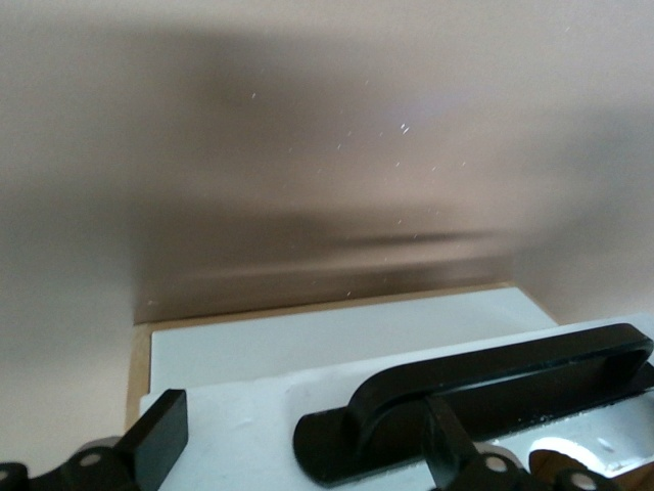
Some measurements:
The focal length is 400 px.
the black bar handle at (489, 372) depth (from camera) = 16.5 cm
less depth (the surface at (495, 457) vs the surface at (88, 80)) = The surface at (495, 457)
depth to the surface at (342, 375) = 20.0 cm
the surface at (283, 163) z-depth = 24.7 cm
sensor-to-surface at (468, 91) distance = 25.9 cm
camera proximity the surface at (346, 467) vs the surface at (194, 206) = The surface at (346, 467)
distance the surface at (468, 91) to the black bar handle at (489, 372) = 18.3 cm
